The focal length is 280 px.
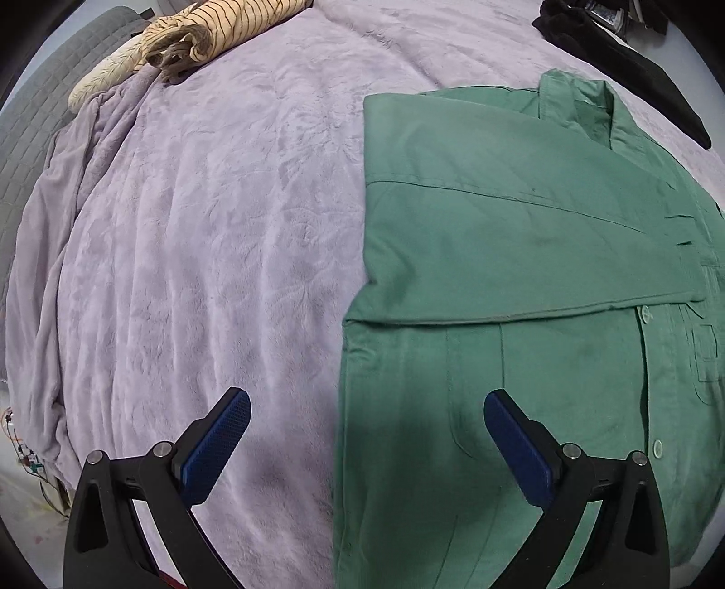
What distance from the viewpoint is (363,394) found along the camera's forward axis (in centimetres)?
16.0

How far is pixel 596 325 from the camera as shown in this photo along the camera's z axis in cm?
14.2

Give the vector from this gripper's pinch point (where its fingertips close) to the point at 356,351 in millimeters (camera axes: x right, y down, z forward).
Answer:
(-5, -8, 40)

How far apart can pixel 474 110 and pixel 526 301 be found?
0.572ft

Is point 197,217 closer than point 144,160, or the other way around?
point 197,217

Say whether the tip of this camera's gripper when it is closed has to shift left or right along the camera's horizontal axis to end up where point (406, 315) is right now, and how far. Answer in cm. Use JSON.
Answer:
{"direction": "right", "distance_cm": 2.4}

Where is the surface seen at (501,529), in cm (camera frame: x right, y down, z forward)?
(8.6, 13.9, 11.8)

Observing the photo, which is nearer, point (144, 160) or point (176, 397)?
point (176, 397)

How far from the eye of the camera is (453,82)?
0.217 meters

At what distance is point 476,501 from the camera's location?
12.9 cm

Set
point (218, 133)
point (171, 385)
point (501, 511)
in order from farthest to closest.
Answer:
point (218, 133) > point (171, 385) > point (501, 511)

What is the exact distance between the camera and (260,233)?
20.6 cm

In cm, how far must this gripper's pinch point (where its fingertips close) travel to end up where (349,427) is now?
4.4

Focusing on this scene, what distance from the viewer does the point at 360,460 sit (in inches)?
5.76

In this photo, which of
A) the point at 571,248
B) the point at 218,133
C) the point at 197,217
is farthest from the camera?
the point at 218,133

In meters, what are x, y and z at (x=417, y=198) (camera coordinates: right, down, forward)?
(0.035, -0.072, 0.172)

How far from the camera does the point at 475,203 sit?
17.0 centimetres

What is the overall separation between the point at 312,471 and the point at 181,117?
50.8 centimetres

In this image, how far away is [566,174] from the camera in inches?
6.64

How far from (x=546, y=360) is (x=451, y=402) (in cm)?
6.7

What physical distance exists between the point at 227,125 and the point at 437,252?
303 mm

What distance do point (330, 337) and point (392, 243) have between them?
71 millimetres

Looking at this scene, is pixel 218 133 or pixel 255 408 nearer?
pixel 255 408

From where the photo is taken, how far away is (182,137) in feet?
0.910

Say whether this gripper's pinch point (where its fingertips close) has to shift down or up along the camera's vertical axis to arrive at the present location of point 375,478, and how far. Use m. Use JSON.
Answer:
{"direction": "down", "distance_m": 0.064}

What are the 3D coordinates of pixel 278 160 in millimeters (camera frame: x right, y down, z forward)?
(-78, -135, 222)
